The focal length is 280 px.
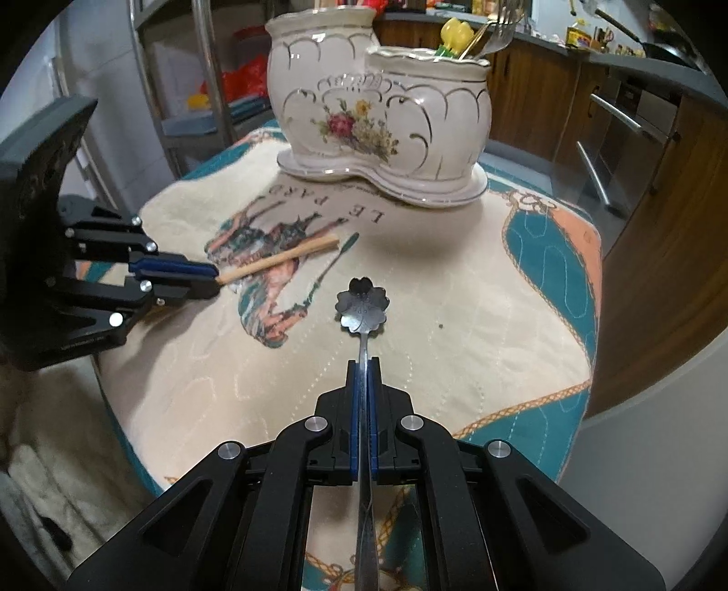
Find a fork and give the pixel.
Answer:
(498, 27)

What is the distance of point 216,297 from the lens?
158mm

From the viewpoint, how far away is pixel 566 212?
203 millimetres

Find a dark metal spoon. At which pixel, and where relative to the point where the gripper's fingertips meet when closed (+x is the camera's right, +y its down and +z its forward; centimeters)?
(362,306), offset (-0.2, -3.4, 1.9)

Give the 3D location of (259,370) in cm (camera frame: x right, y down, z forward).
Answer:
(-5.3, 3.5, 13.2)

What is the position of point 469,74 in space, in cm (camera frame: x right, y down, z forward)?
(6.0, -12.9, 11.2)

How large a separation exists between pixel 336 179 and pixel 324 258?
9.0 centimetres

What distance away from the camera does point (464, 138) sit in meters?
0.142

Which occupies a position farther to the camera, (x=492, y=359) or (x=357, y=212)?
(x=357, y=212)

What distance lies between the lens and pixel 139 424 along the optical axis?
108mm

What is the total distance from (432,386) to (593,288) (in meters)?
0.149

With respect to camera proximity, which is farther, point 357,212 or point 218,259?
point 357,212

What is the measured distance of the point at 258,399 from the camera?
0.122 m

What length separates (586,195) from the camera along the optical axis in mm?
642

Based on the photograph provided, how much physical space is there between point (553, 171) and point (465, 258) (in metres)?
1.520

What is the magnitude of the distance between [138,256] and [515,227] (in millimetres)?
264

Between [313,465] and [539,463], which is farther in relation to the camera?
[539,463]

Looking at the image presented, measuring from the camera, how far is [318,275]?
0.551ft

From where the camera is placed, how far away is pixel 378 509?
9.3cm
